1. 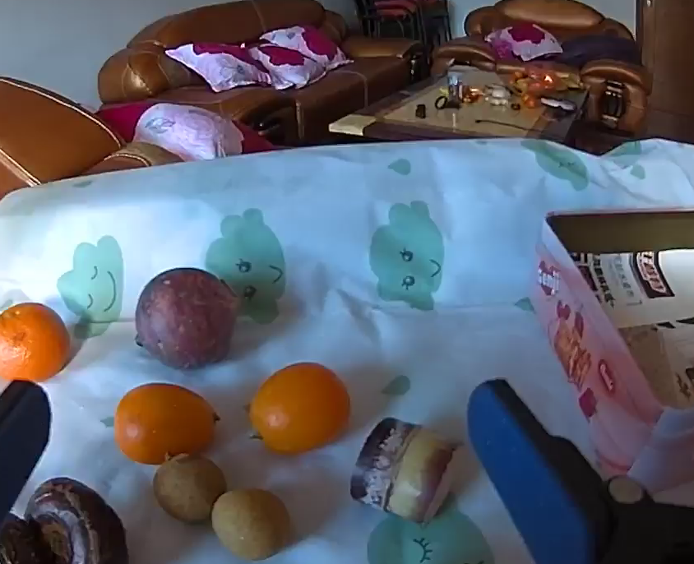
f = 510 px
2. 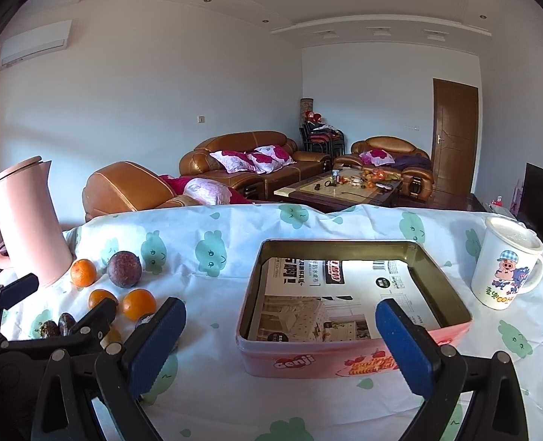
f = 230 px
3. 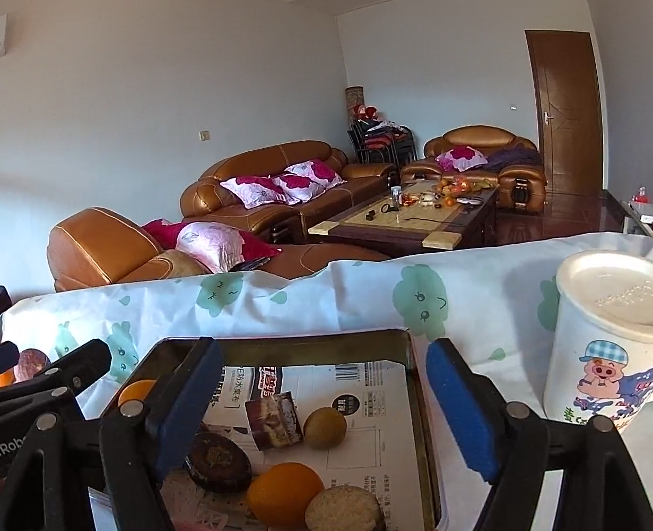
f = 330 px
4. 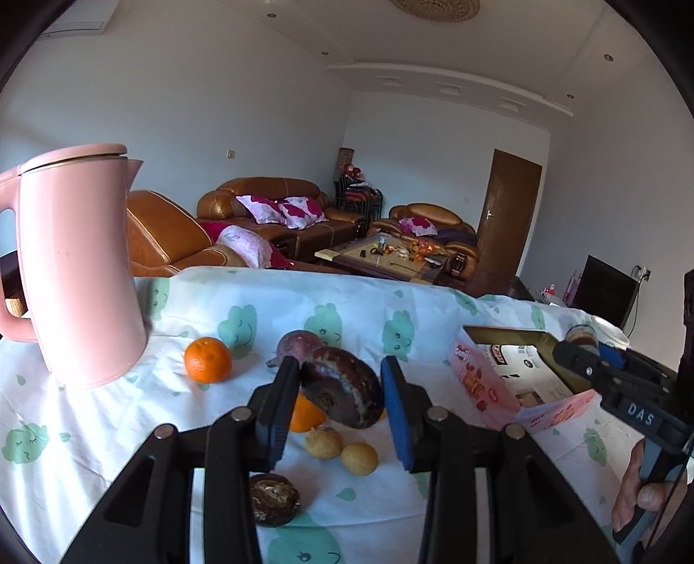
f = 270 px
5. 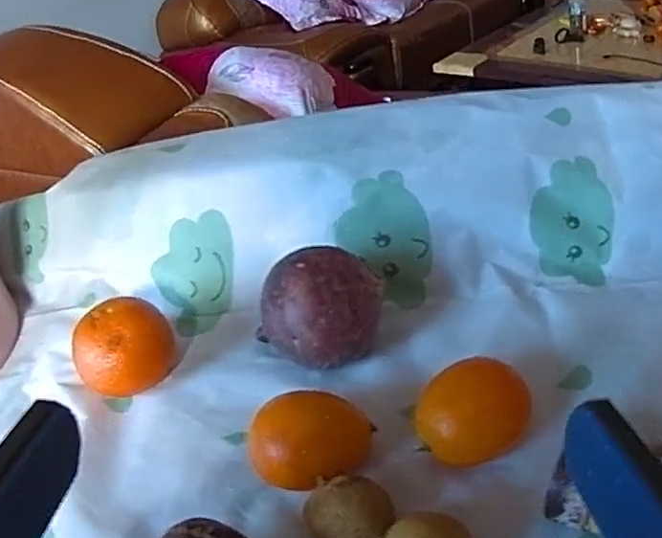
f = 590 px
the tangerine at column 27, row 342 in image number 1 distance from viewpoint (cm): 21
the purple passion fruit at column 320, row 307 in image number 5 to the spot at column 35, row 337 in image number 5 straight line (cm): 17
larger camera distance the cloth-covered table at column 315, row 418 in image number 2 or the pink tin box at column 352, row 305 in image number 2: pink tin box
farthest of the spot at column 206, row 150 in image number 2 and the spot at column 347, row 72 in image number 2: spot at column 347, row 72 in image number 2
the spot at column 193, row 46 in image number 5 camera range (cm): 229
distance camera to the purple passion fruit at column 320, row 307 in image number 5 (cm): 22
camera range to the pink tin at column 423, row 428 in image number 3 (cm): 18
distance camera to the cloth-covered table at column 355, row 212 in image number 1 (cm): 28
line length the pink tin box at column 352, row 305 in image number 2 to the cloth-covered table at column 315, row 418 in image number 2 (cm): 13
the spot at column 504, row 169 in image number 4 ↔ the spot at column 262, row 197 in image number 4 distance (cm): 376
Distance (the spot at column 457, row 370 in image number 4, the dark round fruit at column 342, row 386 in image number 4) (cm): 24
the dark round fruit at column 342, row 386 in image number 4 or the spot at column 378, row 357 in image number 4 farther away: spot at column 378, row 357 in image number 4
